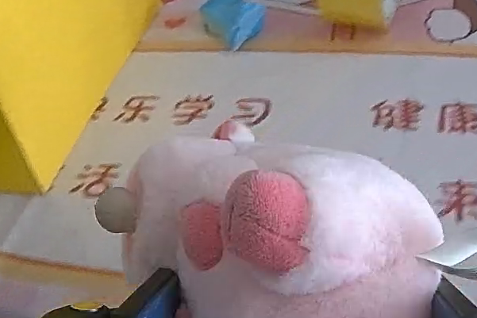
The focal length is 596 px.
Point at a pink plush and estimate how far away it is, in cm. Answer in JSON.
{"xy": [292, 285], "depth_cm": 10.7}
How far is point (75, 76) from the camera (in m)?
0.336
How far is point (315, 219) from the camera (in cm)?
10.6
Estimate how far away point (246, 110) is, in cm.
34.8
